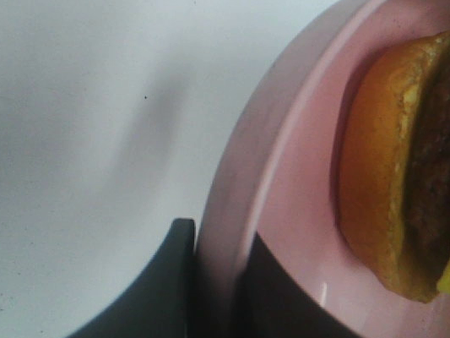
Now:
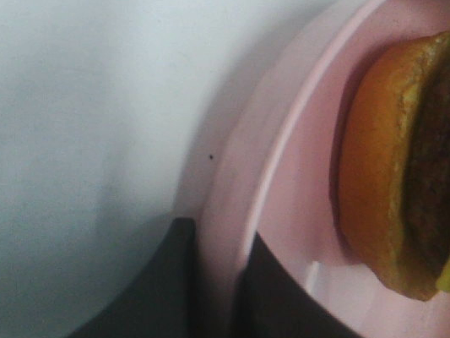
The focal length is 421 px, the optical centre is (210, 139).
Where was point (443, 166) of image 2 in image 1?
moved
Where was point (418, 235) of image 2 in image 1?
moved
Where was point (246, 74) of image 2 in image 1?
[178, 57]
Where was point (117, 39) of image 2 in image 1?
[109, 14]
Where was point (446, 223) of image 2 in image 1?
moved
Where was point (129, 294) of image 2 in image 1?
on the gripper
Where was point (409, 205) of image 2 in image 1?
moved
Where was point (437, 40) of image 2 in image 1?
moved
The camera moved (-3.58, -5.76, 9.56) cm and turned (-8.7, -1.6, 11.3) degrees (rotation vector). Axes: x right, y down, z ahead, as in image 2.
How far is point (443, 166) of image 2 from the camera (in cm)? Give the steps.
In image 1: it moved, so can't triangulate
Estimated depth ≈ 12.4 cm
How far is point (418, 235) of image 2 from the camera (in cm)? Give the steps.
In image 1: it moved, so can't triangulate
Estimated depth ≈ 12.9 cm
